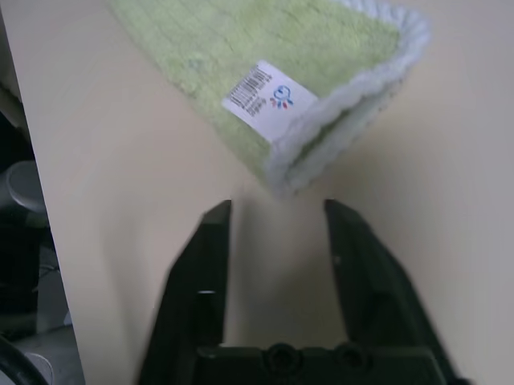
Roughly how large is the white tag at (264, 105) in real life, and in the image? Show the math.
True size ≈ 3.3 cm
Endpoints: (250, 125), (288, 76)
Size in pixels = √((288 - 250)² + (125 - 76)²) = 62 px
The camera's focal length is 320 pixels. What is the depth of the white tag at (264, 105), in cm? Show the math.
Depth = focal length × true size / size in pixels = 320 × 3.3 / 62 = 17.0 cm
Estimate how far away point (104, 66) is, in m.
0.24
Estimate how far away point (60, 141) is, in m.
0.23
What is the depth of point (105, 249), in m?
0.19
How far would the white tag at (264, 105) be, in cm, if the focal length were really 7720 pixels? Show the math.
Depth = focal length × true size / size in pixels = 7720 × 3.3 / 62 = 410.9 cm
